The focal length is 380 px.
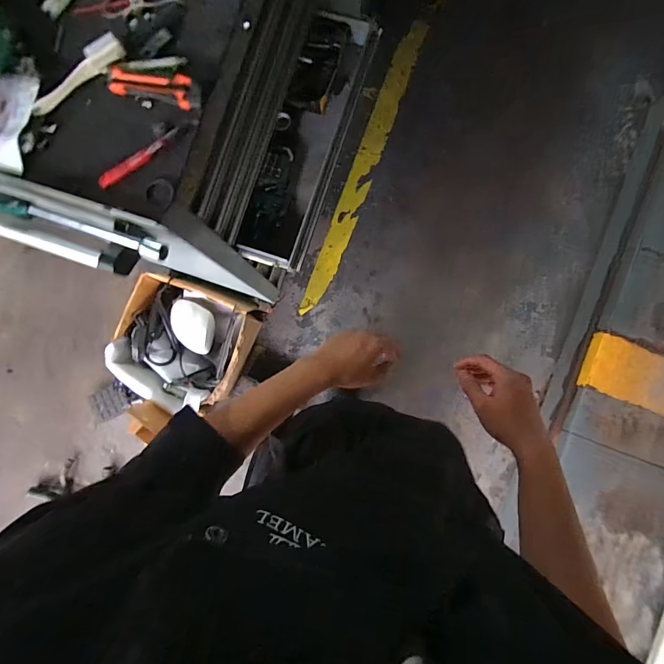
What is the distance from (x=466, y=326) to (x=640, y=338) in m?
0.57

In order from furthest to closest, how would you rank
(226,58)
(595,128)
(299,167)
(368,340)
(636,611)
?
(595,128) > (636,611) > (299,167) > (226,58) > (368,340)

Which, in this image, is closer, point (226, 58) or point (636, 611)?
point (226, 58)

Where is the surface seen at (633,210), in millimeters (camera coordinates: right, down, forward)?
(1086, -436, 1384)

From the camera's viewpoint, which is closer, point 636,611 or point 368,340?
point 368,340

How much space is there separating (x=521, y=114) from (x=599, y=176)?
42.9 cm

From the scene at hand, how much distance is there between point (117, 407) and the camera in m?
1.63

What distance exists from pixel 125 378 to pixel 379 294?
3.328ft

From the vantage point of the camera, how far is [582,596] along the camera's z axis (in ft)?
1.27

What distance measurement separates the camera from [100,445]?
162.6 centimetres

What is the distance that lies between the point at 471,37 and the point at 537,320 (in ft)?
4.15

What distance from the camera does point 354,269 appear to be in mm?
1592

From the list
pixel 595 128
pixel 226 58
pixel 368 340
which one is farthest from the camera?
pixel 595 128

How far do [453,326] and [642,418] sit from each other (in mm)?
690

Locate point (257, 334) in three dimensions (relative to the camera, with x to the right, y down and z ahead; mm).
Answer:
(-315, 10, 1594)

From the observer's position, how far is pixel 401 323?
1591mm

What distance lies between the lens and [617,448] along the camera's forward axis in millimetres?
1287

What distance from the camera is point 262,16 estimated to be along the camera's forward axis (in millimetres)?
655

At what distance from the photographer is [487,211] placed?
1654 millimetres

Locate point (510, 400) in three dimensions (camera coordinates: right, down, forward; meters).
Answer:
(0.219, 0.084, 0.469)

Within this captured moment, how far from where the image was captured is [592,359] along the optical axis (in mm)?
1319

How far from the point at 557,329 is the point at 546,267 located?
0.26 m

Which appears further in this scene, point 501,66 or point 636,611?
point 501,66
